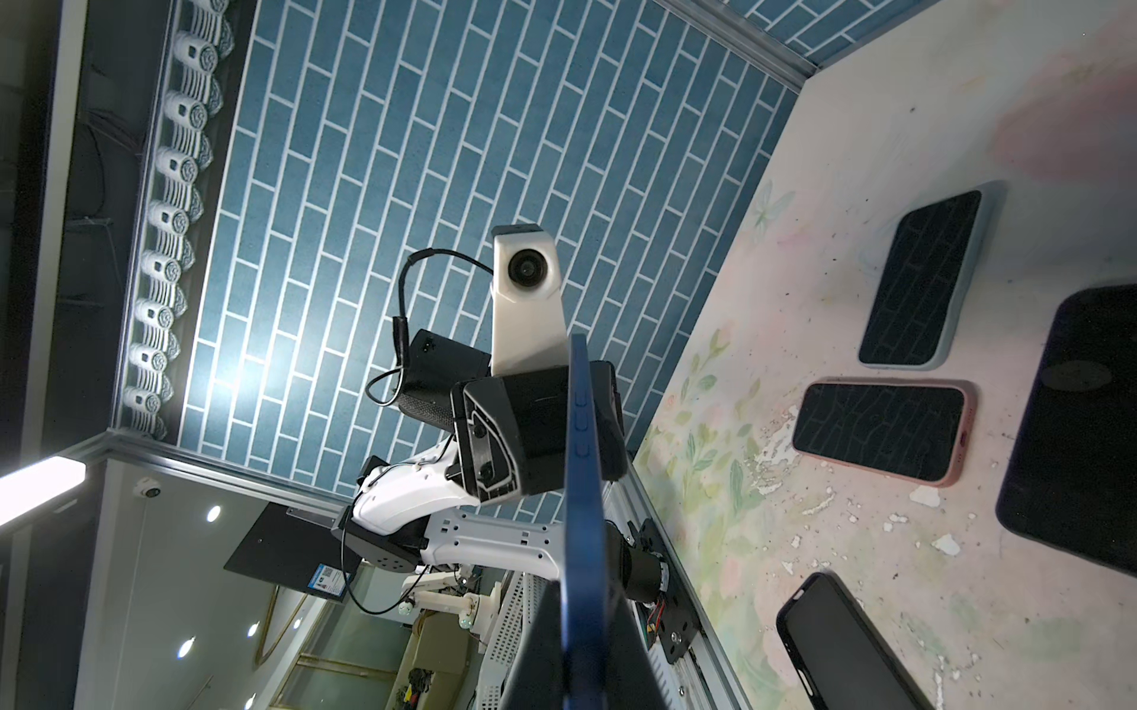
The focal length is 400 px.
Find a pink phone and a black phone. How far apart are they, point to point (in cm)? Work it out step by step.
Pink phone: pixel (894, 427), depth ≈ 33.5 cm
Black phone: pixel (850, 674), depth ≈ 31.0 cm
Difference across the image ≈ 18.4 cm
Depth difference = 33.5 − 31.0 = 2.5 cm
Distance = √(difference across the image² + depth difference²) = √(18.4² + 2.5²) = 18.6 cm
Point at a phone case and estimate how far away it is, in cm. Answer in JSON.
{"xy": [965, 388], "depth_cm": 30.6}
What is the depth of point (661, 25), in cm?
66.7
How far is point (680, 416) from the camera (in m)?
0.691
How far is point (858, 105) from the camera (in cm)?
52.6
